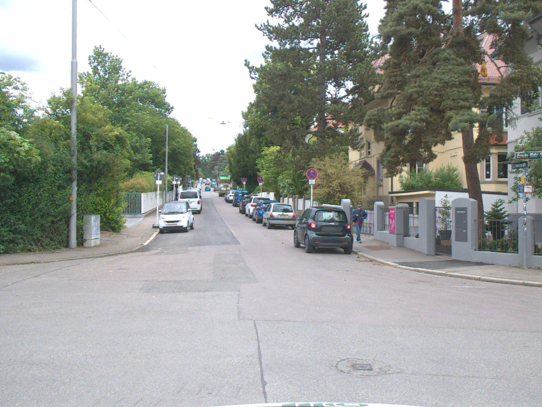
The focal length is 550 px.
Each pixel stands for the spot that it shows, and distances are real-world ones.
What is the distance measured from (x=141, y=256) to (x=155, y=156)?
48.3 metres

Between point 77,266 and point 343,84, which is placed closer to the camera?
point 77,266

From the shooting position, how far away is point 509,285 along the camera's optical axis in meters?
12.0

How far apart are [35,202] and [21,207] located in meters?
0.41

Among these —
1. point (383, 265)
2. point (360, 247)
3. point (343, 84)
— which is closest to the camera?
point (383, 265)

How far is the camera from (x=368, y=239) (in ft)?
77.8

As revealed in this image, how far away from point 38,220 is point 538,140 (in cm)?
1492

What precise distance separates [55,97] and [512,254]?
1554cm

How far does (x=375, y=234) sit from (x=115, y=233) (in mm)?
12493

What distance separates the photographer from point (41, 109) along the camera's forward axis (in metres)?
18.6

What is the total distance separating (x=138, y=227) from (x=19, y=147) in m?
17.8

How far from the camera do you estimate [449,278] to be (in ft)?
42.9

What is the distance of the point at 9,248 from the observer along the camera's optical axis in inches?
651

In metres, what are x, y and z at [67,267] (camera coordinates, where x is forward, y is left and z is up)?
(14.33, 5.22, -1.57)

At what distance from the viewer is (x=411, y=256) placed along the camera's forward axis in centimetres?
1763

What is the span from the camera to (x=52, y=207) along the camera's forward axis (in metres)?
18.1

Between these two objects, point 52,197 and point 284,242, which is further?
point 284,242

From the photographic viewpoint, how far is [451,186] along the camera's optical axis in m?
36.1

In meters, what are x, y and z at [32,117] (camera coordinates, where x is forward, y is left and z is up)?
(17.24, 7.36, 2.52)

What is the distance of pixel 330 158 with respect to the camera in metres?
35.9

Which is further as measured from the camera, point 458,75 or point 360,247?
point 360,247

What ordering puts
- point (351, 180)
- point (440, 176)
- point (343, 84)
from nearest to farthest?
point (351, 180), point (440, 176), point (343, 84)

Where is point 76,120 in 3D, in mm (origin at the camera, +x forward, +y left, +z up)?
(19381, 6782, 2762)
